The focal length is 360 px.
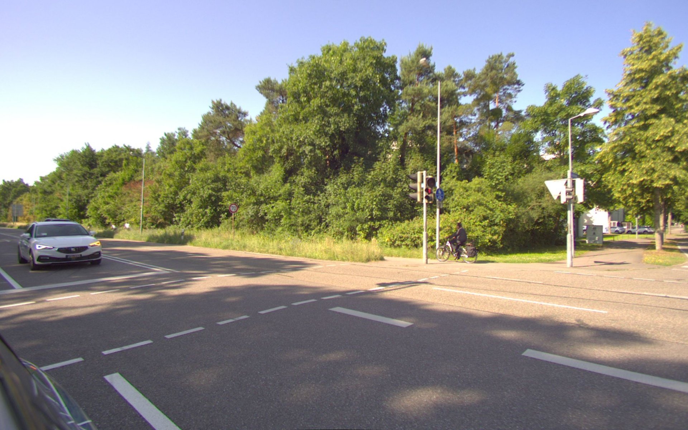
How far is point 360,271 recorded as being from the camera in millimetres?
11356

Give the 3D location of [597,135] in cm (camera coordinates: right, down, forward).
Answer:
(1693, -498, 2339)

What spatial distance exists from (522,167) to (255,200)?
67.2ft

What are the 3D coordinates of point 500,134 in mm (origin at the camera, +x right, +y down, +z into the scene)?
(14678, -6967, 32449)

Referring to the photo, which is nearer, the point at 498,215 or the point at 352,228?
the point at 498,215

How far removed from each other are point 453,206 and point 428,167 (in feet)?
18.0

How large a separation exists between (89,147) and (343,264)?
71.9 meters

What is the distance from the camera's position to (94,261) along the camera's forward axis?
38.4ft

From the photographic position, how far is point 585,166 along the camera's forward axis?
2196 cm

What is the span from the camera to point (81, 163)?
6382cm

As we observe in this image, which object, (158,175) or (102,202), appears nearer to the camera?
(158,175)

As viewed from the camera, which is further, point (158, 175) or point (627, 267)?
point (158, 175)

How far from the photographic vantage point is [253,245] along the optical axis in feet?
62.6

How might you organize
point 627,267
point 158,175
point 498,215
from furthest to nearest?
point 158,175, point 498,215, point 627,267

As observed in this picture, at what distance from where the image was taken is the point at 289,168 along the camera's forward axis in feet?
104

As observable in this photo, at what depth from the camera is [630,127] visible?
20.1 metres

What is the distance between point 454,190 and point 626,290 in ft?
45.5

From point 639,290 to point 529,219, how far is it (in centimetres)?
1222

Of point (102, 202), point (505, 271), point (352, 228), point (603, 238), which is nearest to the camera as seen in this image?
point (505, 271)

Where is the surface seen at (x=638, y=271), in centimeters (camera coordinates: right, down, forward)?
(1014, 190, 1211)

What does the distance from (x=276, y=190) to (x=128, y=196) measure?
100 ft

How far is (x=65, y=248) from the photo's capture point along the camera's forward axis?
35.2ft

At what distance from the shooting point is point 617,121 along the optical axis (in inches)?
866
